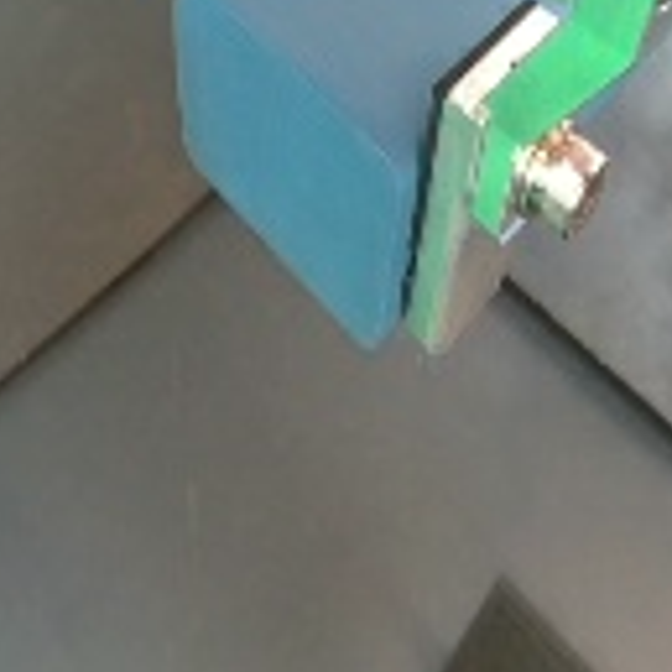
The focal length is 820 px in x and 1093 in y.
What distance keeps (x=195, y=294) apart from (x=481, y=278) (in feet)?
0.95

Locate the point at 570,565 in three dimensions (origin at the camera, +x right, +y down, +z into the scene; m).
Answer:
(0.102, 0.076, 0.365)

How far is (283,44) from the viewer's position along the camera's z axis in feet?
0.41

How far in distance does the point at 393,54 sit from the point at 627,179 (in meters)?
0.31

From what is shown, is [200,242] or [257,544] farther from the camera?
[200,242]

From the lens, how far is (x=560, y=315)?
41.2 cm

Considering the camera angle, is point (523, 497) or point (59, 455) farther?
point (523, 497)

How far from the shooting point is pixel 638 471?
15.40 inches

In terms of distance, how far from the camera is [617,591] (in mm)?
363

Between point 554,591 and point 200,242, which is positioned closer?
point 554,591

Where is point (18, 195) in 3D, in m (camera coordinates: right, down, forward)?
(-0.143, -0.048, 0.358)

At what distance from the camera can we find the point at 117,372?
377mm

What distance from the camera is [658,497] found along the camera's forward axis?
1.268 feet

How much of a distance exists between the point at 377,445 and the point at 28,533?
6.18 inches

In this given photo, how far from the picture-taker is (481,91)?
0.356 feet

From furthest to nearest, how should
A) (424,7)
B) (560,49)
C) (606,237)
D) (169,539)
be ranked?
1. (606,237)
2. (169,539)
3. (424,7)
4. (560,49)

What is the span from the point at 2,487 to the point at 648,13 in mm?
316

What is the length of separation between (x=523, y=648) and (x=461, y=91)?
0.24 meters

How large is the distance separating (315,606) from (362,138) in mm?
248

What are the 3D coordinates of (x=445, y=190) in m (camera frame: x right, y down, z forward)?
(0.015, -0.015, 0.114)

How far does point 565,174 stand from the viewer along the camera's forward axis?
0.11 m

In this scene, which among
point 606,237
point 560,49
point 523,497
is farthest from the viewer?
point 606,237

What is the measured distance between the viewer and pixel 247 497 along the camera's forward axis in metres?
0.36
